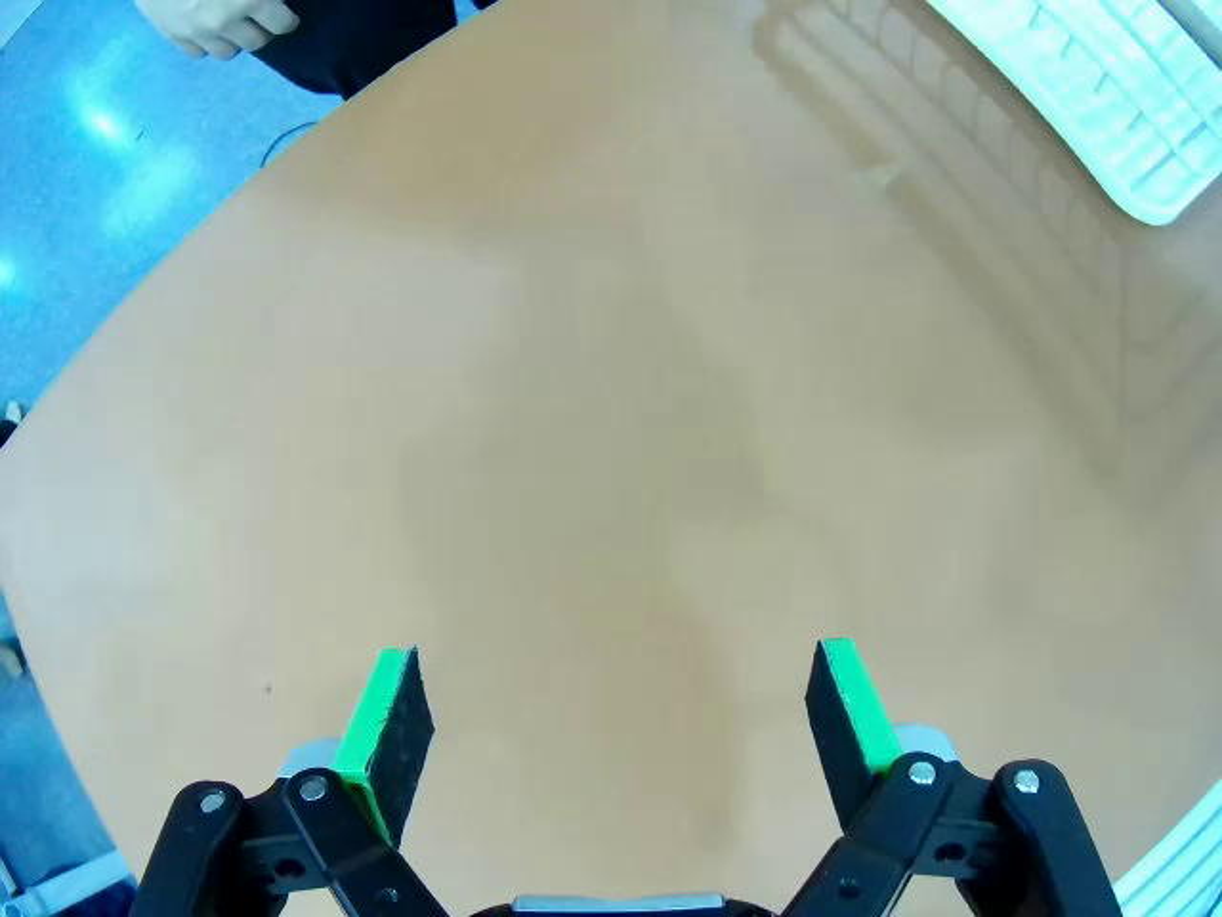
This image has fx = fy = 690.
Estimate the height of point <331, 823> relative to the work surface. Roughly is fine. Its height is 21 cm.
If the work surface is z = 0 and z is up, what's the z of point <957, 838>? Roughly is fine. Its height is 20 cm.
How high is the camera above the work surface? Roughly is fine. The camera is at 29 cm.
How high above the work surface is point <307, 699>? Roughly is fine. It's 0 cm up.
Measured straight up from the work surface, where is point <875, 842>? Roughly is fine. It's 21 cm up.
